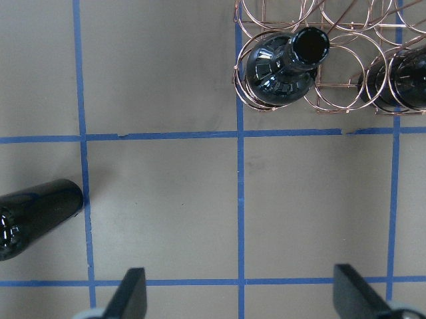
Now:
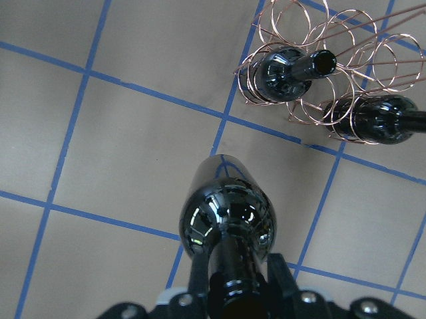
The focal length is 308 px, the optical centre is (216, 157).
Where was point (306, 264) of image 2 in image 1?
[399, 274]
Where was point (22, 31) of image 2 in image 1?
[12, 121]
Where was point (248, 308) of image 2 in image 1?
out of view
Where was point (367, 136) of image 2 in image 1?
[421, 104]
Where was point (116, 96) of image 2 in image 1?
[119, 152]
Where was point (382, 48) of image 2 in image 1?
out of view
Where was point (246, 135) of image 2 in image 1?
[272, 146]
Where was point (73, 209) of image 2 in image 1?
[116, 280]
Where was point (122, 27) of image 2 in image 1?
[101, 80]
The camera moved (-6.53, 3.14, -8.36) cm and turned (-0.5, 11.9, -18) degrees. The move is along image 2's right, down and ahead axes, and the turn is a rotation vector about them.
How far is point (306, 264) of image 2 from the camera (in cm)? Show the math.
Match in image 1: (399, 274)
Lens distortion: small
With the camera's turn undone = (399, 274) rotated by (0.5, -11.9, 18) degrees = (282, 299)
Parallax in y = 299 − 264 = 35 px
Pixels from centre = 299 − 157 = 142 px
Depth = (focal length × move down − pixels from centre × move ahead) ÷ parallax = (308 × 3.14 − 142 × (-8.36)) ÷ 35 = (967.12 − (-1187.12)) ÷ 35 = 2154.24 ÷ 35 = 61.5 cm
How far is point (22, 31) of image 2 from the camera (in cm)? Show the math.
Match in image 1: (12, 121)
Lens distortion: small
With the camera's turn undone = (12, 121) rotated by (0.5, -11.9, 18) degrees = (-68, 28)
Parallax in x = -68 − 22 = -90 px
Pixels from centre = -68 − 216 = -284 px
Depth = (focal length × move right − pixels from centre × move ahead) ÷ parallax = (308 × (-6.53) − (-284) × (-8.36)) ÷ (-90) = (-2011.24 − 2374.24) ÷ (-90) = -4385.48 ÷ (-90) = 48.7 cm
